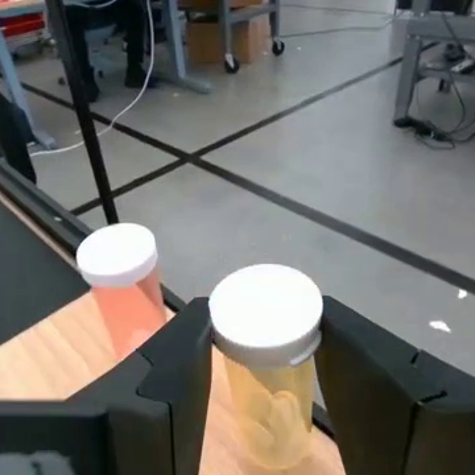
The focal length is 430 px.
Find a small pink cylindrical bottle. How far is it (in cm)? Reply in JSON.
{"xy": [118, 251], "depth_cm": 14.4}
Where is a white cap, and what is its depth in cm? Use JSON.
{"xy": [264, 304], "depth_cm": 10.2}
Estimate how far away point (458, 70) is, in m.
2.239
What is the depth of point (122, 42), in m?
3.462
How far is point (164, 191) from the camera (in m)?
2.017
